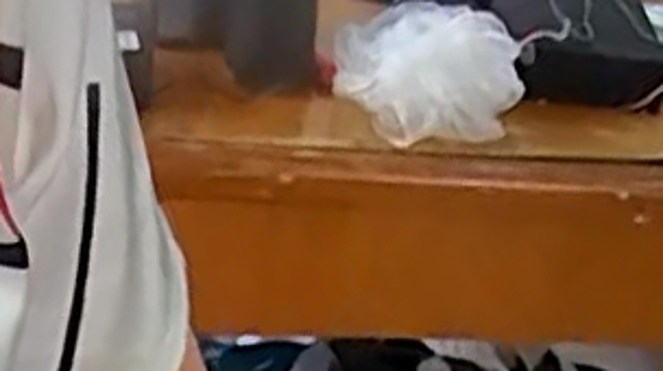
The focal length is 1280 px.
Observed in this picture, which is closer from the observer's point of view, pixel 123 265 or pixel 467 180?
pixel 123 265

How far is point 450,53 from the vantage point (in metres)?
0.675

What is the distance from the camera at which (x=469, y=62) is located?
67.7cm

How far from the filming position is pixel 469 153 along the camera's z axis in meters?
0.673

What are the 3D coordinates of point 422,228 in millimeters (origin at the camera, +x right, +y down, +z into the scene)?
(47, 22, 668)

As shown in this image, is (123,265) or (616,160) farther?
(616,160)

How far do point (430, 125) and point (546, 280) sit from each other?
0.338ft

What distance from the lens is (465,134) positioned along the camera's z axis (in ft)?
2.208

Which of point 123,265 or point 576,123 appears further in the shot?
point 576,123

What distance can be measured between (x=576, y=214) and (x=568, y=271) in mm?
30

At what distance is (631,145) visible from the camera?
27.88 inches

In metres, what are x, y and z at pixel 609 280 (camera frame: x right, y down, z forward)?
(0.148, 0.050, 0.676)

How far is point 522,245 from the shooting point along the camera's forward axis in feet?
2.193

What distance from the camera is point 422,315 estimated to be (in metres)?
0.697

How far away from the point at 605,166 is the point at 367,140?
12.8 centimetres

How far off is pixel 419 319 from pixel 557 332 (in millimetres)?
75

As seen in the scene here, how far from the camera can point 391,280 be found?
0.689 meters

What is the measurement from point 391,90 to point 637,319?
0.596ft

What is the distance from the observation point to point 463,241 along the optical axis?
26.28 inches

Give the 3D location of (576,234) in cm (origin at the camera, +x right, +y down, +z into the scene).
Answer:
(12.9, 2.6, 67.2)

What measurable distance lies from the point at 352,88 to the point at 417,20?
0.053 metres
